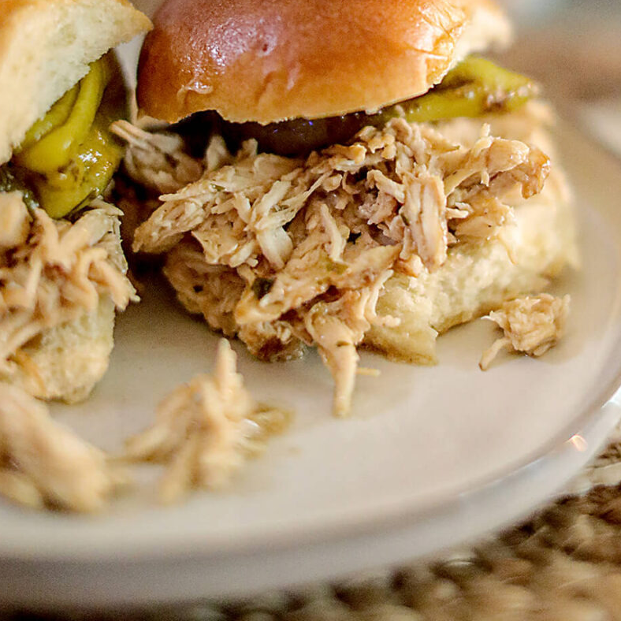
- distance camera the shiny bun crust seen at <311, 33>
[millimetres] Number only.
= 214
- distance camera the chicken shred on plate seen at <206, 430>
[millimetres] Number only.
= 188
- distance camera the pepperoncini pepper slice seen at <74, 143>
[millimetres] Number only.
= 218
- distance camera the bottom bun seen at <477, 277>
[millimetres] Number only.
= 227
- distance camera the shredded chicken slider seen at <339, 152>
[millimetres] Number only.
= 223
